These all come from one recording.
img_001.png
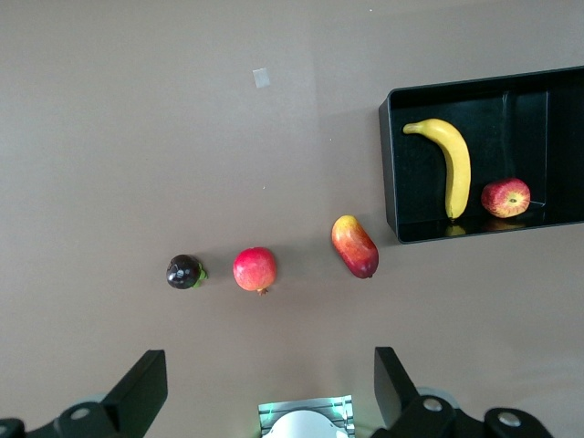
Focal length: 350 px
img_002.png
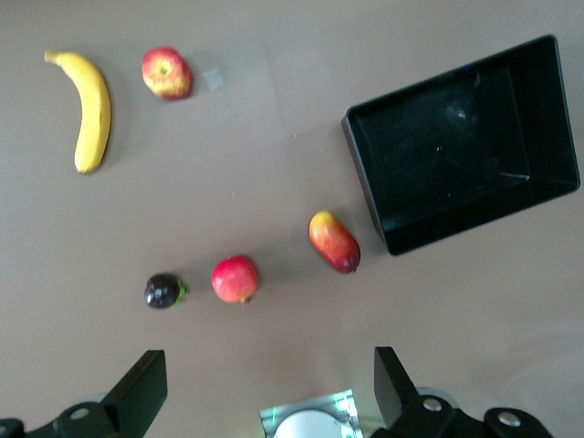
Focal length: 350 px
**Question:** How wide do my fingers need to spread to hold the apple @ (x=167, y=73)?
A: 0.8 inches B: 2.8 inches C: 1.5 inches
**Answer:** B: 2.8 inches

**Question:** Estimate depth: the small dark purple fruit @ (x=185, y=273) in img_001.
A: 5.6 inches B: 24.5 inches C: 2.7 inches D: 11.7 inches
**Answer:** B: 24.5 inches

